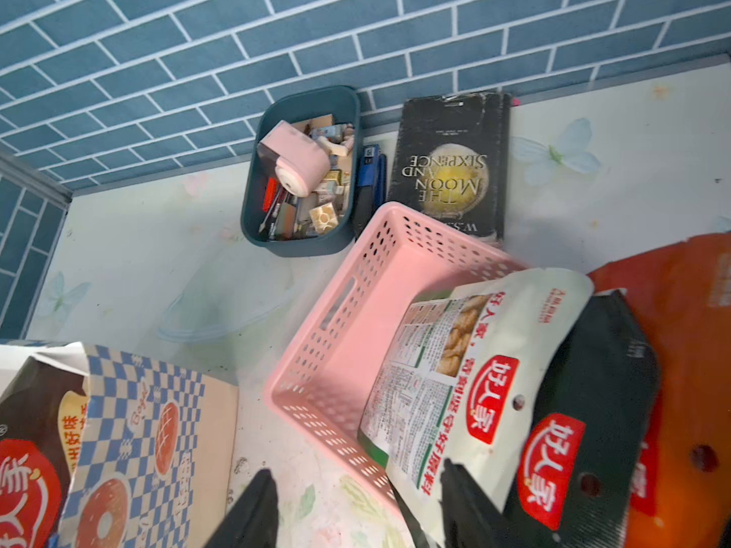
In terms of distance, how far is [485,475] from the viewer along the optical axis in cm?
18.2

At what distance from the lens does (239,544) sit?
6.5 centimetres

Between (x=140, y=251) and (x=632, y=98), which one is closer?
(x=632, y=98)

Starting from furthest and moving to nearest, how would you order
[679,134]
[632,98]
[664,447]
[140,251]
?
[140,251] → [632,98] → [679,134] → [664,447]

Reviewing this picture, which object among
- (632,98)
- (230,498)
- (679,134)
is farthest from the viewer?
(632,98)

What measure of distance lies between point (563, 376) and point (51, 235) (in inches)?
37.69

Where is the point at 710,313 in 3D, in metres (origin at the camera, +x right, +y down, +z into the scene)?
(0.134, 0.014, 0.137)

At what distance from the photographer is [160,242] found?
1.951 ft

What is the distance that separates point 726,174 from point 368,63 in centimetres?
45.1

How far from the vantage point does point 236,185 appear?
0.598 meters

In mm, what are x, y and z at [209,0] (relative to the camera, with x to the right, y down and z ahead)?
(-194, -315, 423)

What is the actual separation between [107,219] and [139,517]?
0.584m

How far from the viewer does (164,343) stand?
0.512 metres

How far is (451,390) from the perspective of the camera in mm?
241

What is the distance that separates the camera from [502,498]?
0.170m

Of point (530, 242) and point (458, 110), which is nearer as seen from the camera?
point (530, 242)

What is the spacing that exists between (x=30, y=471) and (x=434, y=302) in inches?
13.45

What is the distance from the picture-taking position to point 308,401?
1.387 ft

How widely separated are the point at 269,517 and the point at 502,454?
0.458 feet

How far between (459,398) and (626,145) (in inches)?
16.41

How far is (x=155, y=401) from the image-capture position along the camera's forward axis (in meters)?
0.292

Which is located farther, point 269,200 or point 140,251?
point 140,251

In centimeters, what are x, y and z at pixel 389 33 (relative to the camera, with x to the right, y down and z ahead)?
(2.9, -28.9, 45.3)
